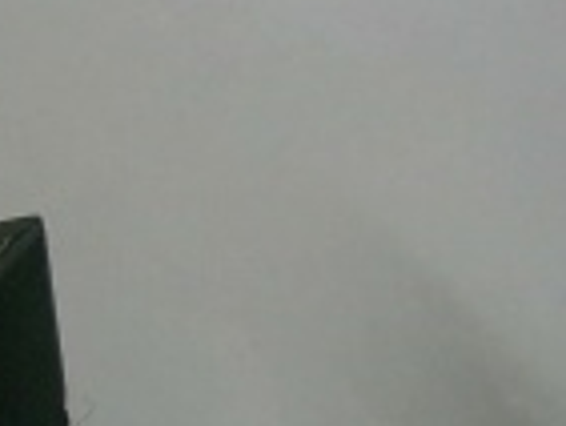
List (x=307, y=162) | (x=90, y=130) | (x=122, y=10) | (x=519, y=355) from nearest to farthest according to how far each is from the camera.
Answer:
(x=519, y=355)
(x=307, y=162)
(x=90, y=130)
(x=122, y=10)

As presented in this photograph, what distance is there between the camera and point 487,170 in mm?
182

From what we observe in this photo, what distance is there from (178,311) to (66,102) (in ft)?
0.242

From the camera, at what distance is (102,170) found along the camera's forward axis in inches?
8.30

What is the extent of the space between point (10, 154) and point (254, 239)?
0.240ft

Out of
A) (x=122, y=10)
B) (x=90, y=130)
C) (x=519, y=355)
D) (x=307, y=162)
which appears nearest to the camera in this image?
(x=519, y=355)

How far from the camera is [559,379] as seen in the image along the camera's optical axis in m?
0.152

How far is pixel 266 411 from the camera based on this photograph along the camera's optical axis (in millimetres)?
164

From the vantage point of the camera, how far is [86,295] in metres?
0.192

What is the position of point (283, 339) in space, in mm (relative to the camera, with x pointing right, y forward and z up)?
(0, 172, -25)

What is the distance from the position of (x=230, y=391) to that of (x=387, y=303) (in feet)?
0.115

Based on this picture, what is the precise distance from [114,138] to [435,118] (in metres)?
0.078

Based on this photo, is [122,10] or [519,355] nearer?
[519,355]

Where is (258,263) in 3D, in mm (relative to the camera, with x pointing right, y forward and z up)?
(-5, 184, -11)

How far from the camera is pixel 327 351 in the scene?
0.168 metres

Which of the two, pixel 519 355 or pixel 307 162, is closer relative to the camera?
pixel 519 355

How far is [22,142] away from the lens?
0.224 meters

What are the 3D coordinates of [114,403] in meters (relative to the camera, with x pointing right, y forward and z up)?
(-0.033, 0.174, -0.038)

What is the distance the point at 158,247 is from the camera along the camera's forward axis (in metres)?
0.194

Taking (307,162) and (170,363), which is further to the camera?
(307,162)

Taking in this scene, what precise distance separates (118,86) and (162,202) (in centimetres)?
4.1

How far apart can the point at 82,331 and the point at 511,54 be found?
0.113 m

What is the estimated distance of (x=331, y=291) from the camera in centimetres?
17.6
